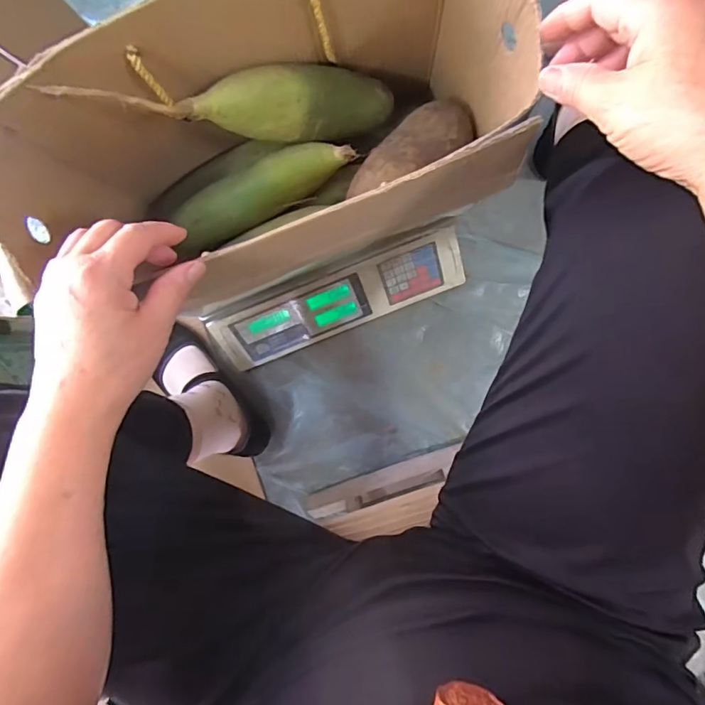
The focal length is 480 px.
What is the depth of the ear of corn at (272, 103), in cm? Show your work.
Edges: (177, 103), (394, 103)
True span ≈ 19.2 cm
Span in pixels = 394 - 177 = 217 px
Distance = focal length * true span / span in pixels = 480 * 19.2 / 217 = 42.5 cm
